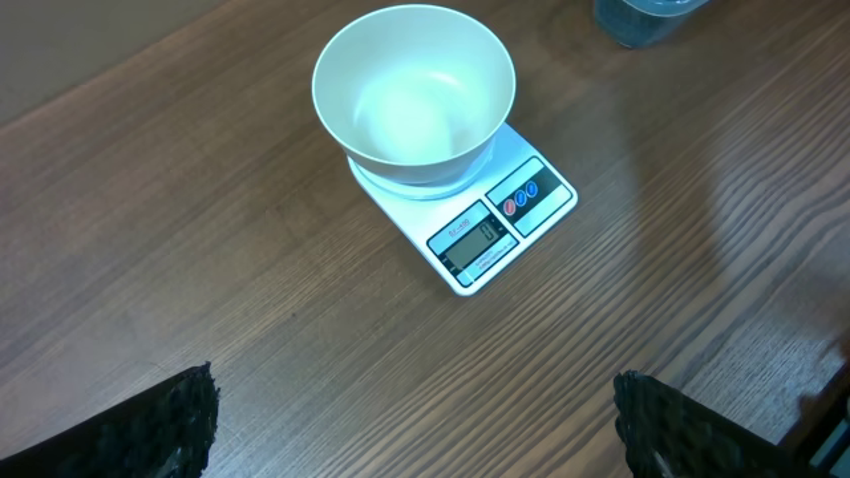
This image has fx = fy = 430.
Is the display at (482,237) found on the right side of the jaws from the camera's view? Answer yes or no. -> Yes
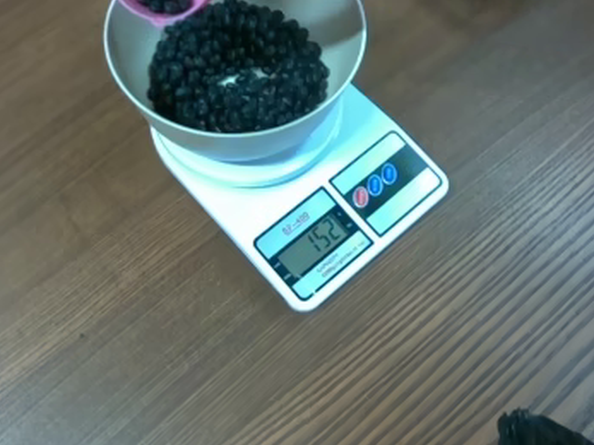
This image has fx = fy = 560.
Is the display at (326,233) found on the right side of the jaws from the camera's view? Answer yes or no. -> Yes
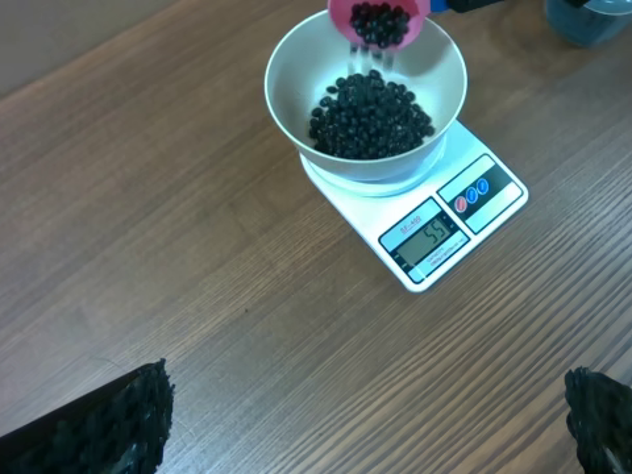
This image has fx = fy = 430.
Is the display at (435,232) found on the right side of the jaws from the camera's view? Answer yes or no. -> Yes
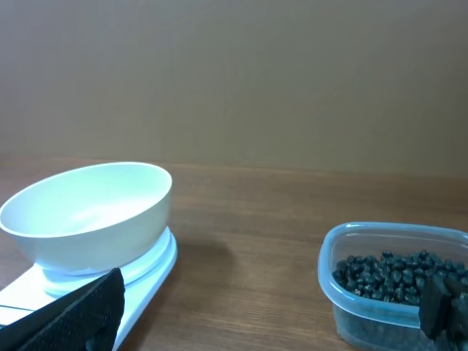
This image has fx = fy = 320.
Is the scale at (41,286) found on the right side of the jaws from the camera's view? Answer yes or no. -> No
